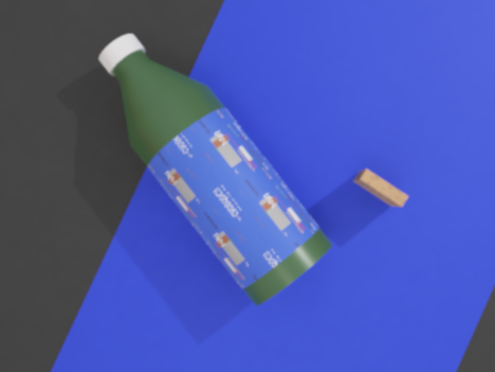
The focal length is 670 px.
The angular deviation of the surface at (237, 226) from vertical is 77 degrees.
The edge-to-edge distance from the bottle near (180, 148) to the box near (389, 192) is 4.1 centimeters.
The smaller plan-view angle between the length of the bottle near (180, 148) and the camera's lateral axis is 52 degrees.
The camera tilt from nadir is 4 degrees.
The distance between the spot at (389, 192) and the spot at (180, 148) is 14.3 centimeters.
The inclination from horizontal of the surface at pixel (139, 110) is 37 degrees.
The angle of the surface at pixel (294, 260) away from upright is 76 degrees.
